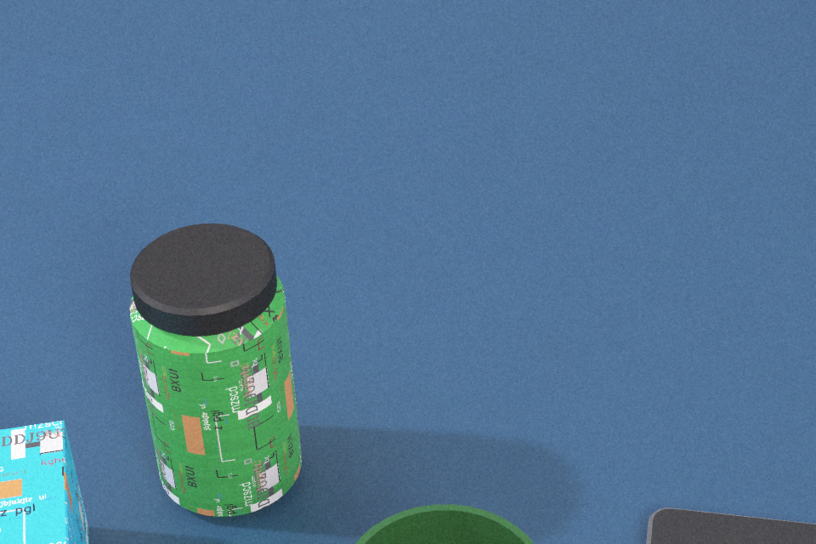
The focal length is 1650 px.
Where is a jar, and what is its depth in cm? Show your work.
Pixel: (216, 368)
Opposite edges: (193, 224), (242, 513)
Apparent span = sqrt((242 - 193)^2 + (513 - 224)^2) = 293 px
Actual span: about 13.2 cm
Distance = focal length * actual span / apparent span = 1650 * 13.2 / 293 = 74.3 cm
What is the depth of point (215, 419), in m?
0.696
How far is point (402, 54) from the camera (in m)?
1.041
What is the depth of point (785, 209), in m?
0.904
